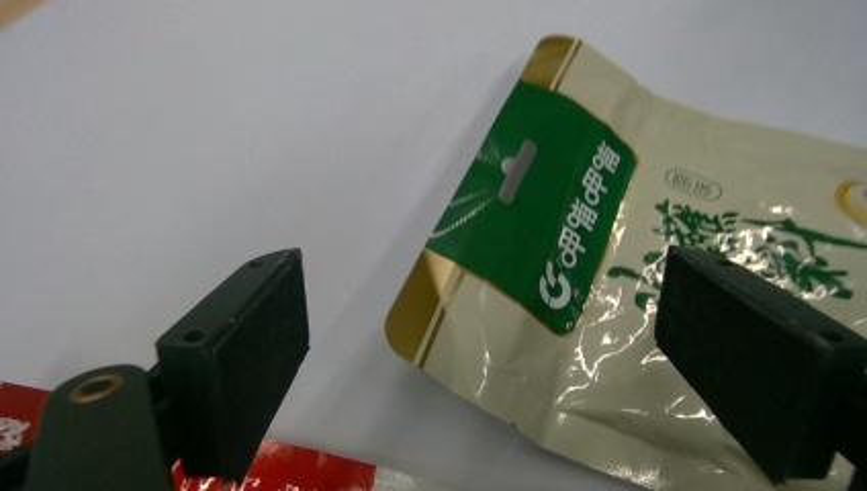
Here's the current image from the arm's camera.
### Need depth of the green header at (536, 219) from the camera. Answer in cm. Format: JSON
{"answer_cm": 12.7}

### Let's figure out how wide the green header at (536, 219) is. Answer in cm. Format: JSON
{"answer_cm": 4.9}

